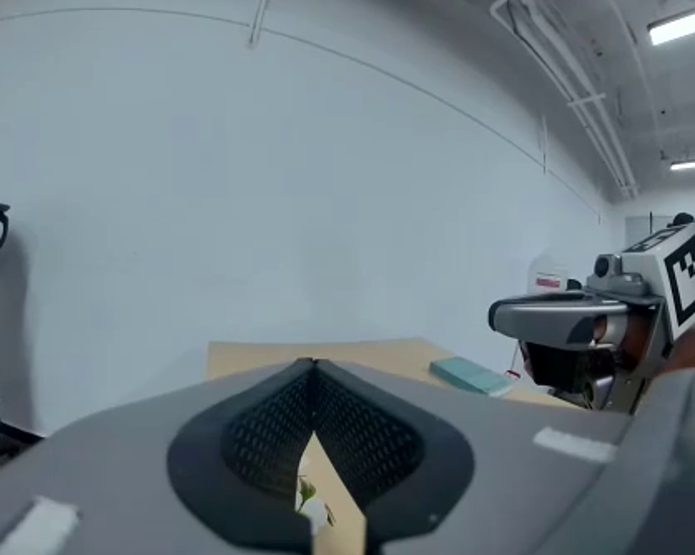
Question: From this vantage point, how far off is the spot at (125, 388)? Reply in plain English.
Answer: Seen from the camera, the spot at (125, 388) lies at a depth of 73.9 centimeters.

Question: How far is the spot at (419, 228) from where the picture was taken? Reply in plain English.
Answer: Measured from the camera, the spot at (419, 228) is 124.5 centimeters away.

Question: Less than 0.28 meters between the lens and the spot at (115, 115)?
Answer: no

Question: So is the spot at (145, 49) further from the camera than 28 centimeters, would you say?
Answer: yes

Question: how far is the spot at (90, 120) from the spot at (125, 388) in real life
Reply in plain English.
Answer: Measured in 3D, the distance from the spot at (125, 388) to the spot at (90, 120) is 106.3 centimeters.

